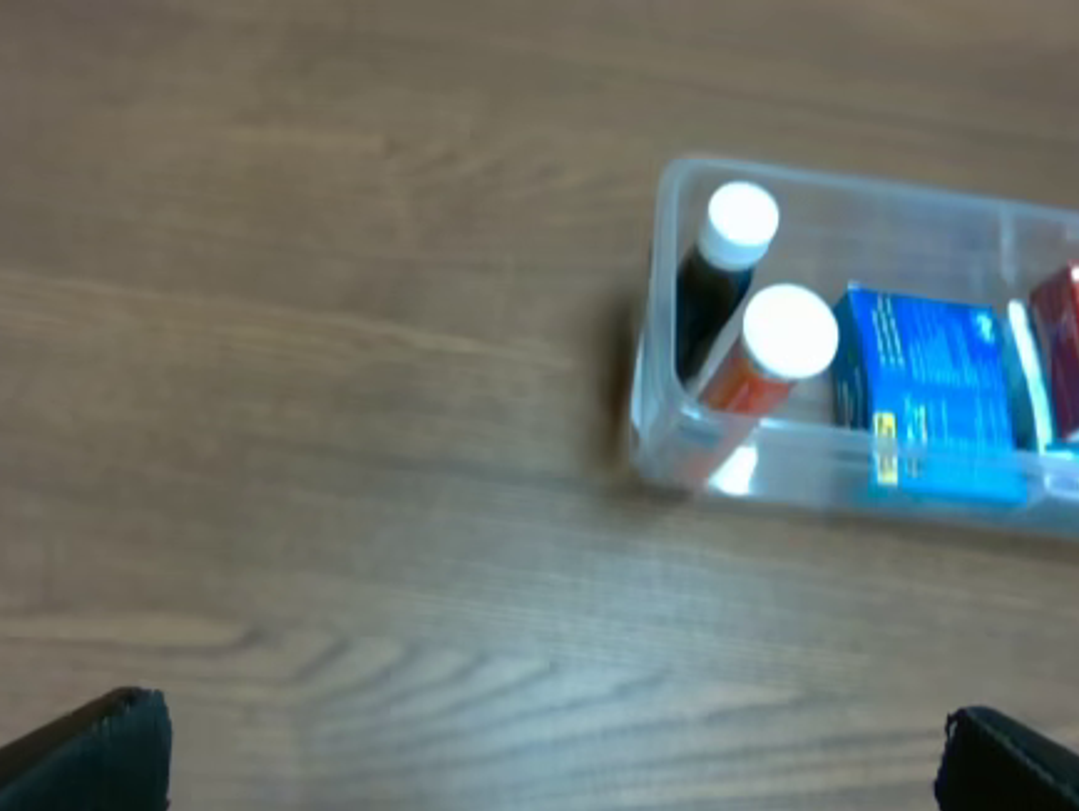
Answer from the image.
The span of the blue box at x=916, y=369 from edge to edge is 3 inches.
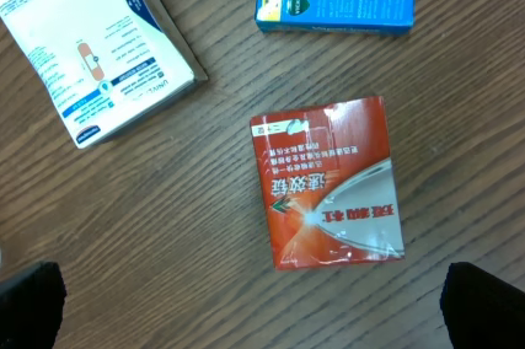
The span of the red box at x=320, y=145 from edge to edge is 3 inches.
